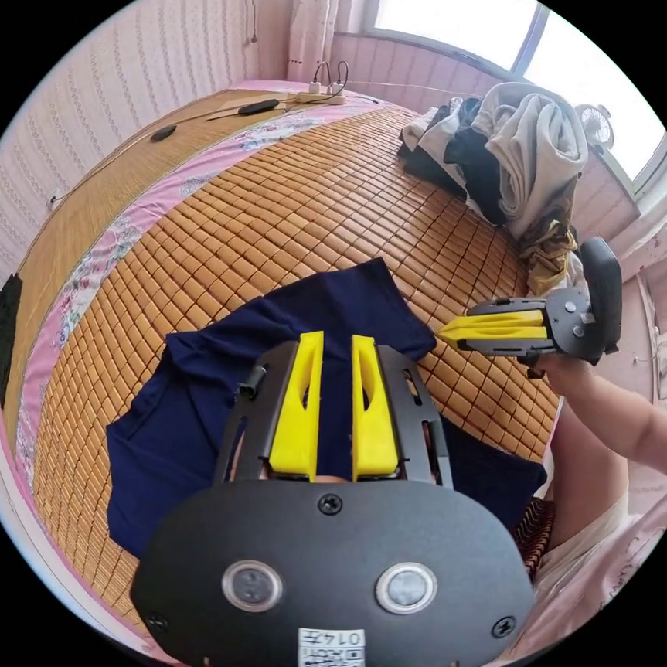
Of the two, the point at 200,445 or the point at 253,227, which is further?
the point at 253,227

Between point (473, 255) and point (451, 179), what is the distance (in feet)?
0.533

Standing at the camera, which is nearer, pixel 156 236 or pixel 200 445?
pixel 200 445

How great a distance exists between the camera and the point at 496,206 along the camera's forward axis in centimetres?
28.3

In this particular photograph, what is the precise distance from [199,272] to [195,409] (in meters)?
0.174

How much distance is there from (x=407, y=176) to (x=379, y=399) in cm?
44.0

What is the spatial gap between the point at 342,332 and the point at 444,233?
24.4cm

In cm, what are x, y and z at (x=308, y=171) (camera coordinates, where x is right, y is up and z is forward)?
(-4.6, 29.1, 32.5)

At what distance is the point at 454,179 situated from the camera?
297 mm

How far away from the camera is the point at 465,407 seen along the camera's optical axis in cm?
22.6

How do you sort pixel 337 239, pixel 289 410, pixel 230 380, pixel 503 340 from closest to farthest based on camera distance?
1. pixel 289 410
2. pixel 503 340
3. pixel 230 380
4. pixel 337 239

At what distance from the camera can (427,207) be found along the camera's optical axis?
31.9 centimetres

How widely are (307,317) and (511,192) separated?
374 mm

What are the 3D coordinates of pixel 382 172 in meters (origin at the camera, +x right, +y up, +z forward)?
(0.091, 0.304, 0.339)

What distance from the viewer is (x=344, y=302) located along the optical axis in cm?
24.8

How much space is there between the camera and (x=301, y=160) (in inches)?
13.26

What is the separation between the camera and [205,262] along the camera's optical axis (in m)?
0.258

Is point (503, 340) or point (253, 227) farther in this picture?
point (253, 227)

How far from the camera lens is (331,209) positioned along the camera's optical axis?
0.300 metres

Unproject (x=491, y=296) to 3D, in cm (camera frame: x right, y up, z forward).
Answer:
(24.2, 5.7, 27.7)

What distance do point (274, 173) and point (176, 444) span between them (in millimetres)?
436

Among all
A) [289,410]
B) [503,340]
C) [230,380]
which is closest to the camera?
[289,410]

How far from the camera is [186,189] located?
301 mm
